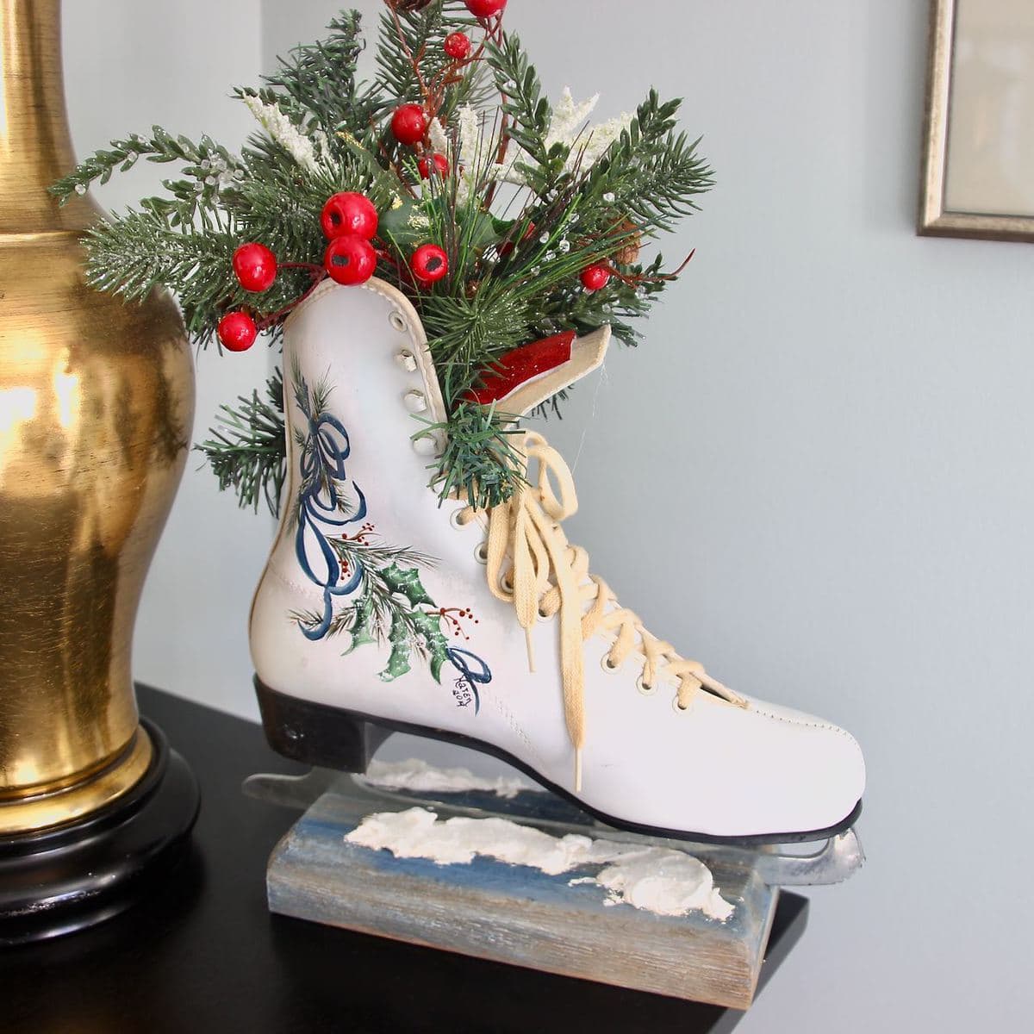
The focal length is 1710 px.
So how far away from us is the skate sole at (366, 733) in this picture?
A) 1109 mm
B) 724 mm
B
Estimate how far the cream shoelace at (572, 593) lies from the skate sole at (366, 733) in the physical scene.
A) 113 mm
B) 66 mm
A
